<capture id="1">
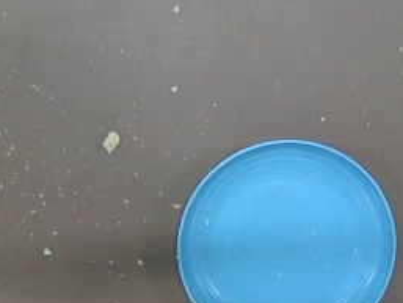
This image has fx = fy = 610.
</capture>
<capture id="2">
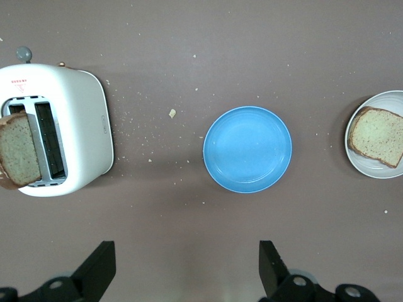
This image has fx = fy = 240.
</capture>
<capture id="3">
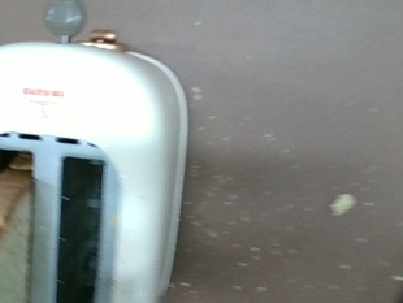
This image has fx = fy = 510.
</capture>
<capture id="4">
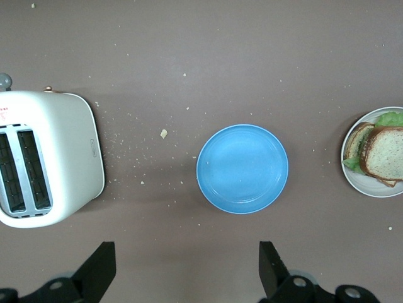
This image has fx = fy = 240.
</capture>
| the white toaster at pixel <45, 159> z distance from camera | 38 cm. |
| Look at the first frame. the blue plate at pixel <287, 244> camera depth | 57 cm. |
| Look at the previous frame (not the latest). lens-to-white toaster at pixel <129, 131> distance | 27 cm. |
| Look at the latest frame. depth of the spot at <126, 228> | 57 cm. |
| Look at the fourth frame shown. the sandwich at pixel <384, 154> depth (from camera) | 48 cm. |
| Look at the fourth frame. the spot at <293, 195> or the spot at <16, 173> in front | The spot at <16, 173>. |
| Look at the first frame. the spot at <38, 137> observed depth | 57 cm. |
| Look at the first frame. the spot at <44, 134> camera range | 57 cm. |
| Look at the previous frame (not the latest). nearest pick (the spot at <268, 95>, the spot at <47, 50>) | The spot at <47, 50>. |
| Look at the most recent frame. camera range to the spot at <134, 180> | 55 cm. |
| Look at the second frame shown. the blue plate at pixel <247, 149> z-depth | 56 cm. |
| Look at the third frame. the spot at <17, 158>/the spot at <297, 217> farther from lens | The spot at <297, 217>. |
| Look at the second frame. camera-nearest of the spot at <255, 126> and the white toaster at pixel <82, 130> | The white toaster at pixel <82, 130>. |
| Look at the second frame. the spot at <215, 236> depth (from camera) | 61 cm. |
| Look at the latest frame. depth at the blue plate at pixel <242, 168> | 54 cm. |
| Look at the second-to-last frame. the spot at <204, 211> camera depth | 44 cm. |
